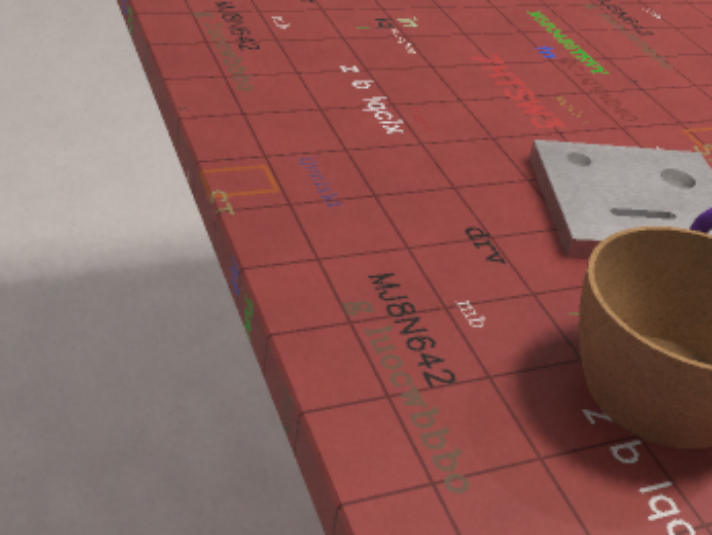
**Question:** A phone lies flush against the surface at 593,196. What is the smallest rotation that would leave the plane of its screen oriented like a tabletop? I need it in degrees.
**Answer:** 0

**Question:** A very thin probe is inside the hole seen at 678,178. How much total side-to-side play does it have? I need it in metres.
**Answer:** 0.023

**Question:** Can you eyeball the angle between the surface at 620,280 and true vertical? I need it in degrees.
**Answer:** 11

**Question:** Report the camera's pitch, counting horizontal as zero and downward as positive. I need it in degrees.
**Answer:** 37

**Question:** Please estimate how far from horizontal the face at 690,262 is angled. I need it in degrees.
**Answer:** 84

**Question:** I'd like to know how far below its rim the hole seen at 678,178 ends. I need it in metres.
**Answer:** 0.007

